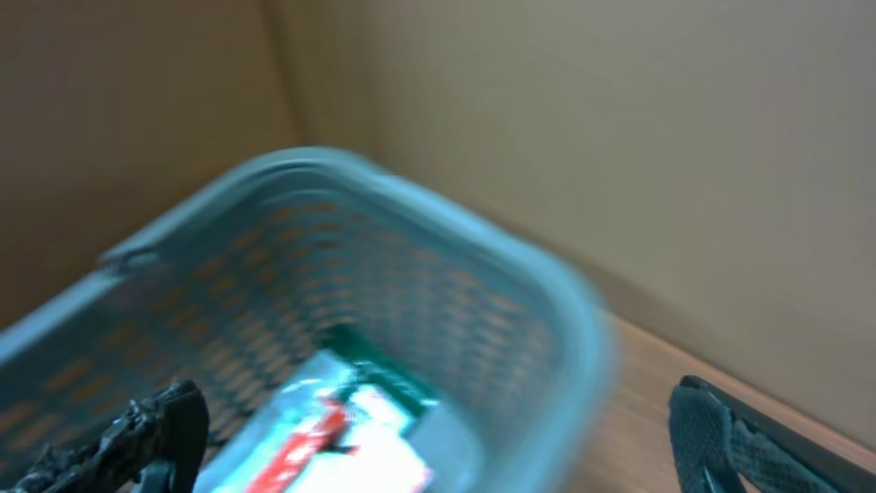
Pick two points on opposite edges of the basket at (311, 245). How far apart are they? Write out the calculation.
Real size ≈ 33.5 cm
Opposite edges: (50, 302), (606, 329)
Apparent size = √((606 − 50)² + (329 − 302)²) = 557 px
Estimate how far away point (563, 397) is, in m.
0.234
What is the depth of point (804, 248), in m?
0.387
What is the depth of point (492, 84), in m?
0.484
